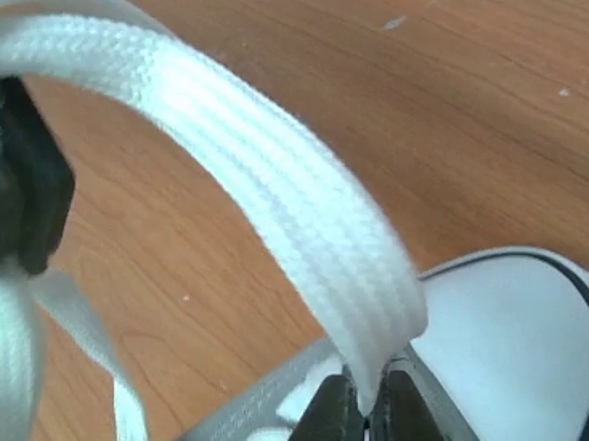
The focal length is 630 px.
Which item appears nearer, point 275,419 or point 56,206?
point 56,206

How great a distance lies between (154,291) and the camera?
0.277 meters

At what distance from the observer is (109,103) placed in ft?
1.198

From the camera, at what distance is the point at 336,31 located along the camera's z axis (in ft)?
1.084

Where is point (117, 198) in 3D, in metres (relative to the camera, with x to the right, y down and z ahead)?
(-0.086, -0.011, 0.318)

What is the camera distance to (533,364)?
6.38 inches

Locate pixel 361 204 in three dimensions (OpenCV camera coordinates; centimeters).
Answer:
(0.9, -0.2, 8.6)

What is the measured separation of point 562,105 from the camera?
0.828ft

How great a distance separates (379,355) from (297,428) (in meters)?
0.021

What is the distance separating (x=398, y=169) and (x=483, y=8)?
0.340ft

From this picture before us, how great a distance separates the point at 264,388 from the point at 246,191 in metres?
0.115

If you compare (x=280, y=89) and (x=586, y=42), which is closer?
(x=586, y=42)

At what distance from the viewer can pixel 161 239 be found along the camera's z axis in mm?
292

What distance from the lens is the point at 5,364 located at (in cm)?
10.0

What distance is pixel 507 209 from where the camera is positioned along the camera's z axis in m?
0.236

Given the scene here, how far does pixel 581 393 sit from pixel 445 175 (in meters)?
0.117

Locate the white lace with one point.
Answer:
(246, 145)

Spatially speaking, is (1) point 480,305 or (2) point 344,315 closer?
(2) point 344,315
